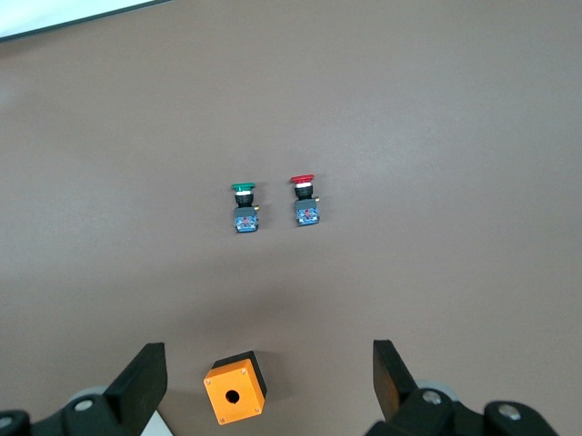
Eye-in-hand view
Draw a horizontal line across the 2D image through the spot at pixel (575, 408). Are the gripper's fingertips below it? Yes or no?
No.
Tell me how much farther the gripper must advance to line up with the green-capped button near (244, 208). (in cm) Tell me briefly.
40.3cm or so.
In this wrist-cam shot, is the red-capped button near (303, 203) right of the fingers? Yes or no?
Yes
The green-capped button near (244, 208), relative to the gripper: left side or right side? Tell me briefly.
Left, that's it.
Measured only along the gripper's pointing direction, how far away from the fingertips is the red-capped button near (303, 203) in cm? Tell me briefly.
39.4cm from the fingertips.
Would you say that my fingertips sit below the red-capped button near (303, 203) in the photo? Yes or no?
Yes.
